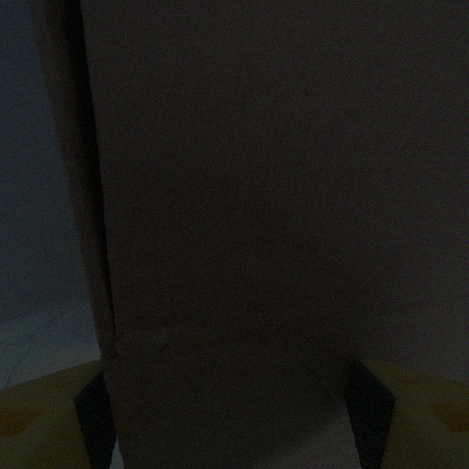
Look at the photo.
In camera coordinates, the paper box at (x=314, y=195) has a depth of 8.0 centimeters.
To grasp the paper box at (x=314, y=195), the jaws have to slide right.
